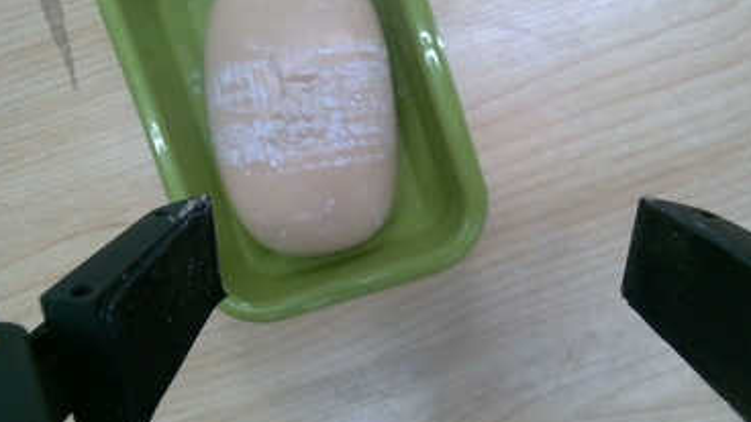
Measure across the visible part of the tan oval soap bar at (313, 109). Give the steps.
True span ≈ 5.5 cm
Edge pixels: (209, 109), (392, 109)
Apparent span = 392 - 209 = 183 px
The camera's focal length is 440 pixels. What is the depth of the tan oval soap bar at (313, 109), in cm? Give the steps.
Depth = focal length × true span / apparent span = 440 × 5.5 / 183 = 13.2 cm
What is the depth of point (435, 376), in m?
0.173
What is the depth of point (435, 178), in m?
0.150
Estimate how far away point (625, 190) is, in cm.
16.1
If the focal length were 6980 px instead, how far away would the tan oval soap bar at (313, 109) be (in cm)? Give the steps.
Depth = focal length × true span / apparent span = 6980 × 5.5 / 183 = 209.8 cm
